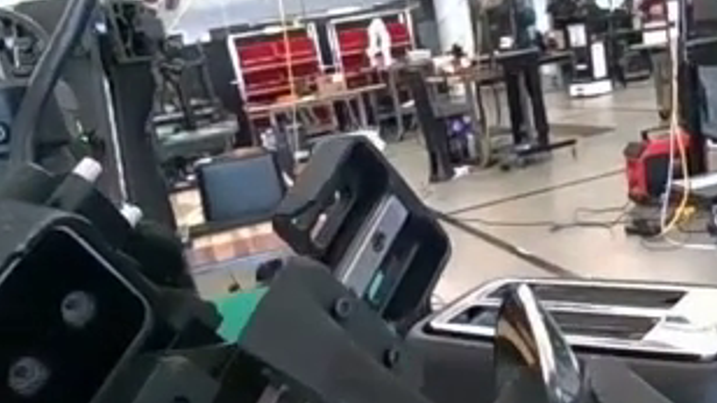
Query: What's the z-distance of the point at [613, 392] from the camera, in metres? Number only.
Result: 0.09
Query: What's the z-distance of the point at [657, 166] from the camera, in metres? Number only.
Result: 4.18
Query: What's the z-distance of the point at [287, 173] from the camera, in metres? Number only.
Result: 2.19
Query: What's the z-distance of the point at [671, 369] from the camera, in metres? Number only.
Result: 0.36
